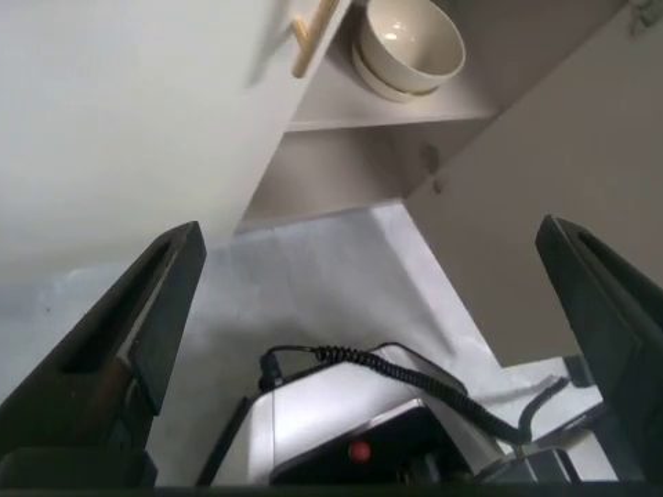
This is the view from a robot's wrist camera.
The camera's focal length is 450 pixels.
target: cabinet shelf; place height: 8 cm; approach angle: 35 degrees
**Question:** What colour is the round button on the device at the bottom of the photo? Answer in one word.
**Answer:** Red

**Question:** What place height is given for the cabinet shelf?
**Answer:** The place height given is 8 cm.

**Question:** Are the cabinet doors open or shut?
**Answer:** Open

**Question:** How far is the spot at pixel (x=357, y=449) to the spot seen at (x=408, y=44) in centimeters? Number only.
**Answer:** 57.8

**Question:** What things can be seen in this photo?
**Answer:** There is a cabinet with its doors open, white crockery on a shelf, a silver and black device with a coiled cable, and dark gripper fingers at the sides.

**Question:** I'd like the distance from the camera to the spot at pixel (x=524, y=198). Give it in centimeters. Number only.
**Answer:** 70.6

